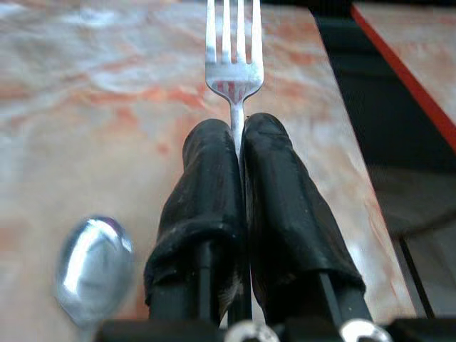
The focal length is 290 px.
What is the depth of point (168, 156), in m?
0.245
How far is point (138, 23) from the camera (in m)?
0.545
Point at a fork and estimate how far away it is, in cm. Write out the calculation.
Pixel: (236, 80)
Edge pixels: (205, 79), (263, 79)
Apparent size = 263 - 205 = 58 px
True size ~ 2.3 cm
Depth = focal length * true size / apparent size = 290 * 2.3 / 58 = 11.5 cm
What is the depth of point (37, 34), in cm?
47.7
